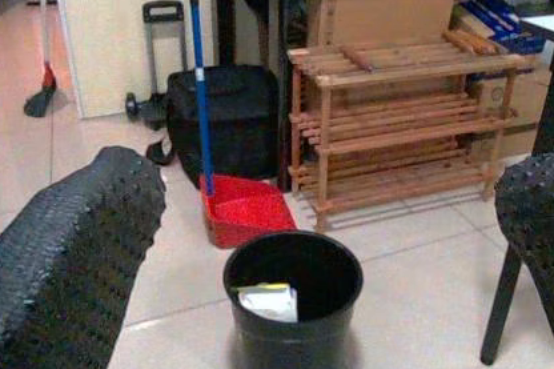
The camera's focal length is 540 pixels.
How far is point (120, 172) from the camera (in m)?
0.09
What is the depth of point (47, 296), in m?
0.06
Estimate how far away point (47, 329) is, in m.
0.06
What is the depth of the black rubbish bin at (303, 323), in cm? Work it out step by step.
True size: about 18.8 cm
Edge pixels: (236, 323), (349, 323)
Size in the image = 349 - 236 = 113 px
Depth = focal length * true size / size in the image = 540 * 18.8 / 113 = 89.8 cm
